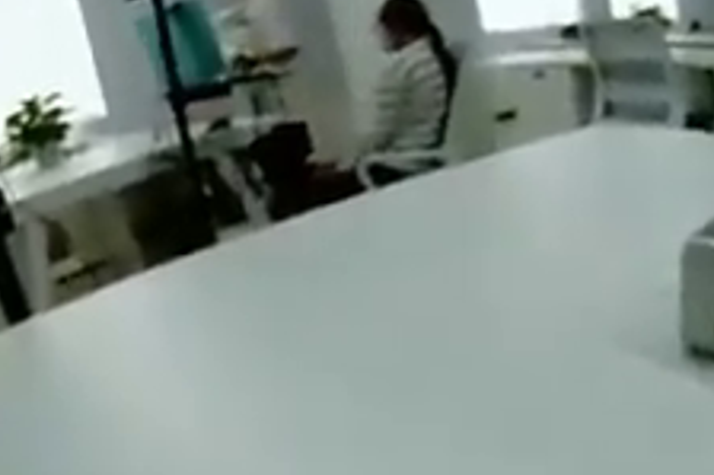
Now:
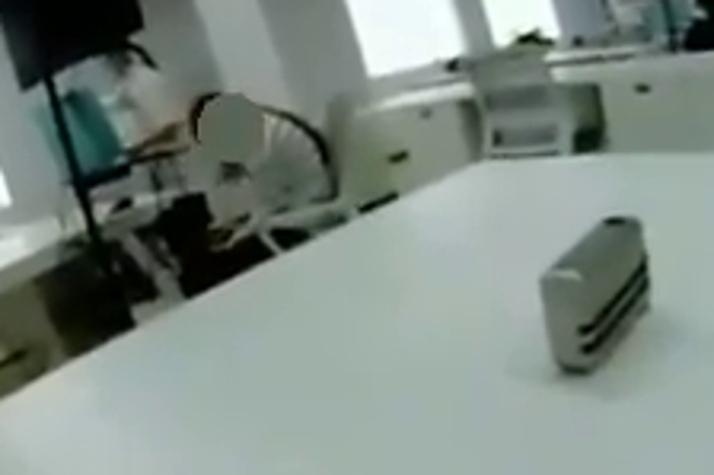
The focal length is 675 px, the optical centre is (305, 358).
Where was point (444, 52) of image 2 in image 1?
[561, 17]
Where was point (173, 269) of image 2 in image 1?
[264, 195]
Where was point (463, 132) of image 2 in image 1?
[575, 98]
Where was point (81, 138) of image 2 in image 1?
[184, 52]
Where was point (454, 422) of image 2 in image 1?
[568, 395]
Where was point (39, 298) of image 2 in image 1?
[124, 209]
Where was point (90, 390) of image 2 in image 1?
[157, 309]
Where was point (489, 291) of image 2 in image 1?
[609, 256]
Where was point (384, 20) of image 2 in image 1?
out of view
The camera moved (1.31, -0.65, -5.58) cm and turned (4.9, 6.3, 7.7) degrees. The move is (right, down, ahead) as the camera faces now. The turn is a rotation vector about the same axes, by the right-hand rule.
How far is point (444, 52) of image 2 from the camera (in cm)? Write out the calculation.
In image 1: (561, 17)
Lens distortion: too large to triangulate
Depth by eye ≈ 534.0 cm
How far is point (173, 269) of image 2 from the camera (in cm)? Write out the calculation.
In image 1: (264, 195)
Lens distortion: small
Without the rotation = (264, 195) rotated by (-4.9, -6.3, -7.7) degrees = (172, 265)
Disparity in y = 265 - 269 = -4 px, too small to triangulate
Depth by eye ≈ 237.8 cm
